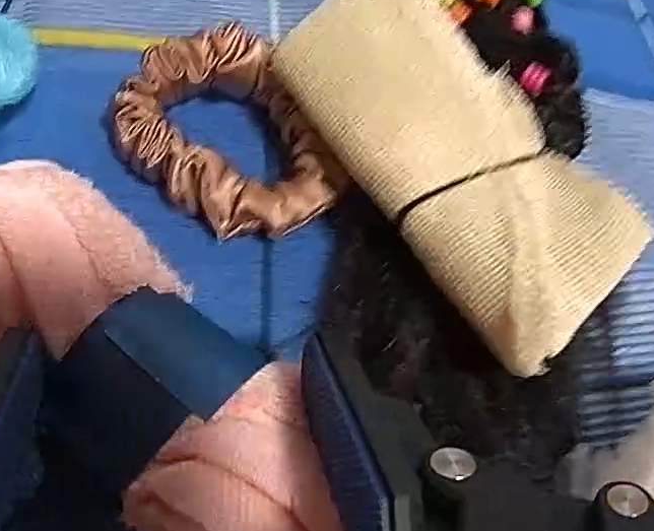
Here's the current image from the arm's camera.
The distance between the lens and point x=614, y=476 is 13.2 centimeters.
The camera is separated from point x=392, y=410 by 9.9 centimeters.
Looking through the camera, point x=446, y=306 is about 15.0 centimeters away.
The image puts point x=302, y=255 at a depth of 17.1 centimeters.
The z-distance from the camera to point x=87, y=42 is 18.7 centimeters.
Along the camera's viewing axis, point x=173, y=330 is 11.4 centimeters out.
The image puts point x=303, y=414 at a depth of 11.3 centimeters.
